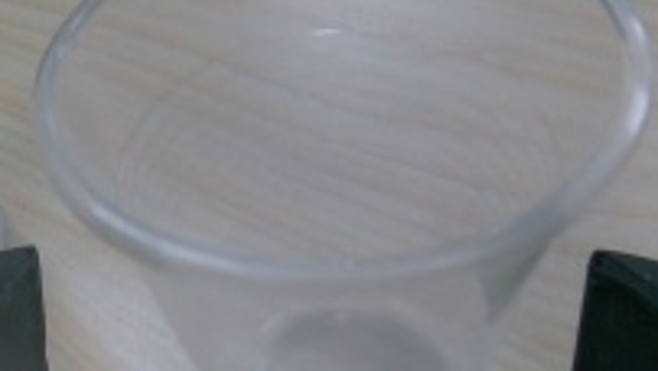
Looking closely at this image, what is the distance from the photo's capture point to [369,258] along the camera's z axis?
17.9 centimetres

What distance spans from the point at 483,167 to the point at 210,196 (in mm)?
75

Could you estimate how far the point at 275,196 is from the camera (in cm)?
19.5

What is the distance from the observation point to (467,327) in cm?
16.3

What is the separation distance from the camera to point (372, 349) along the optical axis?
0.527 feet

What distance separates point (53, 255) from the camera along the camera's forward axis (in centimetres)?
18.4

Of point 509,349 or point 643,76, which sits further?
point 643,76

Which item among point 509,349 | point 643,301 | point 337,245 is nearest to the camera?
point 643,301

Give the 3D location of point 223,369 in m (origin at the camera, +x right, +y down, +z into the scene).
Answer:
(-0.024, 0.042, 0.158)

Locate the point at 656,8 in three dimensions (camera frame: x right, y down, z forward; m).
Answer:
(0.104, -0.056, 0.246)

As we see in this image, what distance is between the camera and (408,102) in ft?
0.721

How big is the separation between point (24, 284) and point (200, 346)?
0.082 m

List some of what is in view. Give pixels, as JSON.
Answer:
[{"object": "single clear plastic cup", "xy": [340, 226]}]

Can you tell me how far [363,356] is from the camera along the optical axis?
160mm

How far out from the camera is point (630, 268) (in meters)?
0.093

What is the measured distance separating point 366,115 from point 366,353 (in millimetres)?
82

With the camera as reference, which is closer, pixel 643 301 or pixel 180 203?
pixel 643 301

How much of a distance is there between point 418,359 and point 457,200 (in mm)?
50
